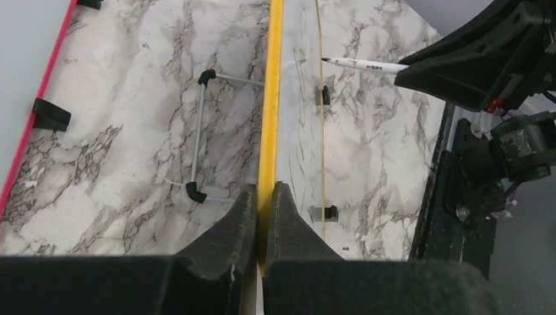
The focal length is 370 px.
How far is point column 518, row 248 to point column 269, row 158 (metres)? Around 0.616 metres
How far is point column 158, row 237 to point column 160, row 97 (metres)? Around 0.148 metres
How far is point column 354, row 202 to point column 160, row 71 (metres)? Around 0.282 metres
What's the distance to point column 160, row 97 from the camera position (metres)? Around 0.394 metres
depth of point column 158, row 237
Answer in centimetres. Around 34.6 centimetres
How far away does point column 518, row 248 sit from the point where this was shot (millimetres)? Around 590 millimetres
